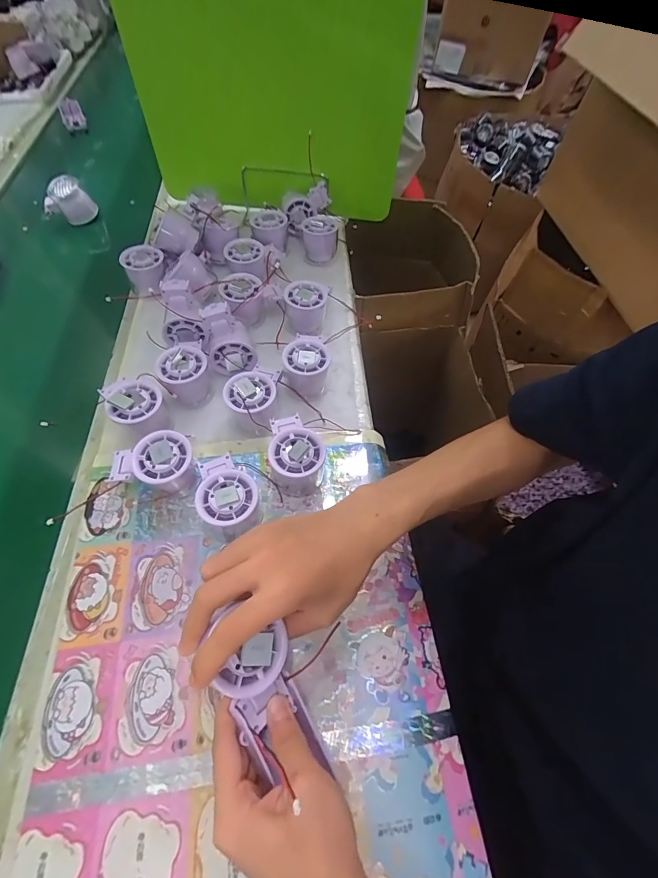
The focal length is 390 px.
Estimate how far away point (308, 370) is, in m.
0.47
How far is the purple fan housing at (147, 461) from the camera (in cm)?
41.8
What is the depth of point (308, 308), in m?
0.53
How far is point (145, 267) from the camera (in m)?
0.55
